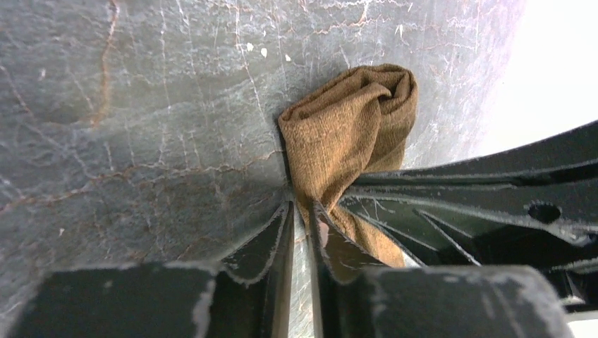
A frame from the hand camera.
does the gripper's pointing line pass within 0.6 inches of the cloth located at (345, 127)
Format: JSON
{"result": false}

